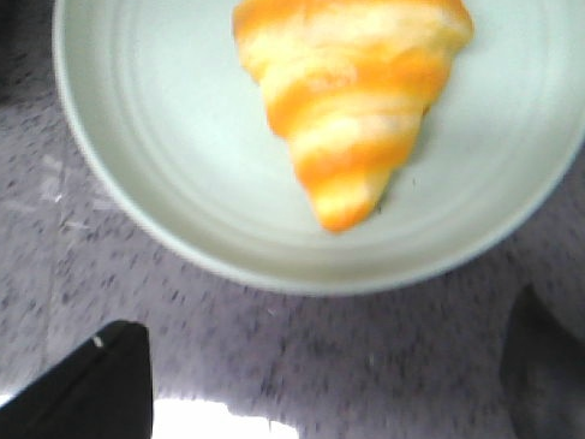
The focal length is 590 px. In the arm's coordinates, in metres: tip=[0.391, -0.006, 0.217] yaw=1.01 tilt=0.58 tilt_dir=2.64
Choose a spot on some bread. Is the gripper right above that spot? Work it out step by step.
Bread: pixel (352, 24)
Where the gripper would land: (336, 345)
Offset right in the image ≈ 0.009 m
Offset up in the image ≈ 0.101 m
Image right, in the arm's axes = (cos(yaw), sin(yaw)) = (cos(1.01), sin(1.01)) = (0.532, 0.847)
Image up, in the arm's axes = (-sin(yaw), cos(yaw)) = (-0.847, 0.532)
Move = offset right × image right + offset up × image up = 0.009 × (0.532, 0.847) + 0.101 × (-0.847, 0.532) = (-0.081, 0.061) m
Target = tip + move = (0.391, -0.006) + (-0.081, 0.061) = (0.310, 0.055) m
Distance to move = √((-0.081)² + 0.061²) = 0.101 m
Lined up (within 0.02 m)? 0.101 ≥ 0.02, so no
